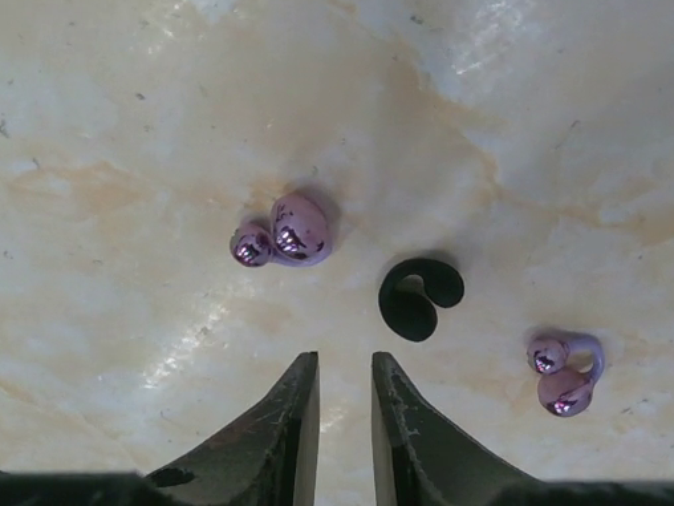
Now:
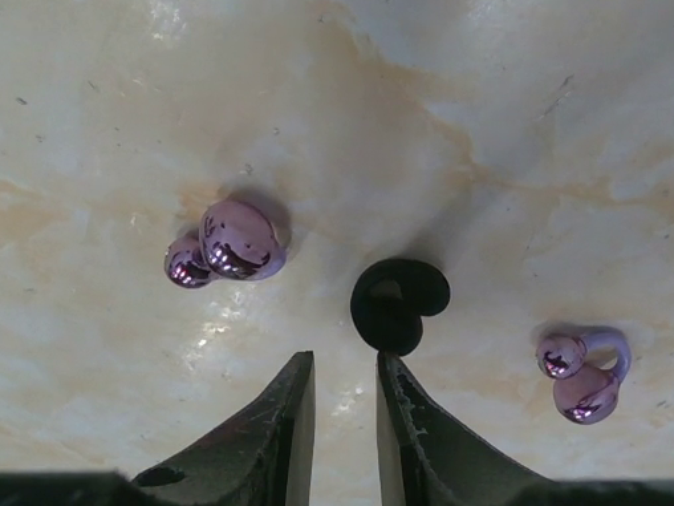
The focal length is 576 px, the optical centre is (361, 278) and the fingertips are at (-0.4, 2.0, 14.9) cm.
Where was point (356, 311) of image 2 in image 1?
[383, 301]
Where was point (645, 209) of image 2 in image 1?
[624, 233]
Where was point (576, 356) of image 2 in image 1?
[560, 356]
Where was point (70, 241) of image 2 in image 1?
[147, 219]
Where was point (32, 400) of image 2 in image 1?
[67, 369]
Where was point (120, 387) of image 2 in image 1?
[153, 361]
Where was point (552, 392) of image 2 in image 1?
[536, 390]
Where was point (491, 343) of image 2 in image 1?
[489, 342]
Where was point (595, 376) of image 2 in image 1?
[573, 377]
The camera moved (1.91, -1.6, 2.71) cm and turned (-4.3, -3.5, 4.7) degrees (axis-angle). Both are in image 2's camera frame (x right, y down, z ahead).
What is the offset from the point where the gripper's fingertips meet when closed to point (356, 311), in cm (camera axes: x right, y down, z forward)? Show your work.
In image 1: (383, 301)
Lens distortion: small
Corrected for the turn = (383, 301) rotated by (4.3, 3.5, -4.7) degrees = (418, 254)
Parallax in x = 418 - 356 = 62 px
Pixels from centre = 418 - 361 = 57 px
Depth = (focal length * move right - pixels from centre * move ahead) / parallax = (576 * 1.91 - 57 * 2.71) / 62 = (1100.16 - 154.47) / 62 = 945.69 / 62 = 15.3 cm
Right of the camera = (x - centre x) * depth / focal length = (356 - 361) * 15.3 / 576 = -0.1 cm
Down from the camera = (y - centre y) * depth / focal length = (311 - 278) * 15.3 / 576 = 0.9 cm
From the fingertips = (right, down, depth) - fingertips = (-0.1, 0.9, 15.3) - (-0.4, 2.0, 14.9) = (0.3, -1.1, 0.4) cm
Between the fingers? maybe
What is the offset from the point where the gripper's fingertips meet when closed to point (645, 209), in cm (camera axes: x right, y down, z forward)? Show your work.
In image 1: (624, 233)
Lens distortion: small
Corrected for the turn = (624, 233) rotated by (4.3, 3.5, -4.7) degrees = (664, 163)
Parallax in y = 163 - 209 = -46 px
Pixels from centre = 163 - 278 = -115 px
Depth = (focal length * move down - pixels from centre * move ahead) / parallax = (576 * (-1.6) - (-115) * 2.71) / (-46) = (-921.6 - (-311.65)) / (-46) = -609.95 / (-46) = 13.3 cm
Right of the camera = (x - centre x) * depth / focal length = (645 - 361) * 13.3 / 576 = 6.6 cm
Down from the camera = (y - centre y) * depth / focal length = (209 - 278) * 13.3 / 576 = -1.6 cm
From the fingertips = (right, down, depth) - fingertips = (6.6, -1.6, 13.3) - (-0.4, 2.0, 14.9) = (7.0, -3.6, -1.6) cm
Between the fingers? no
